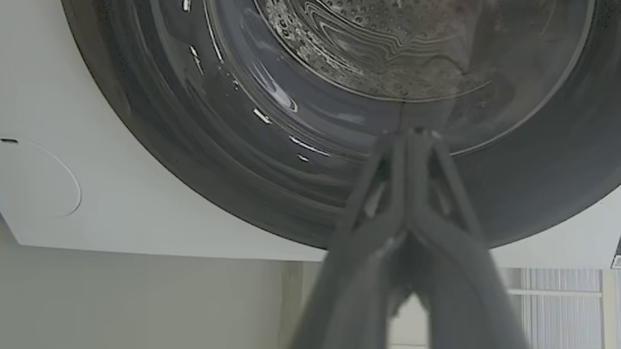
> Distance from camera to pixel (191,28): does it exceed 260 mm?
yes
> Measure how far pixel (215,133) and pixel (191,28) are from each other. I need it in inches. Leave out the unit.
3.7
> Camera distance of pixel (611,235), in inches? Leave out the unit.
21.0
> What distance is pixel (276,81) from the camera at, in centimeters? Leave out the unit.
52.7
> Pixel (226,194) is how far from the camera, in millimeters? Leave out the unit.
544
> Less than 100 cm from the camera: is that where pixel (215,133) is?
yes
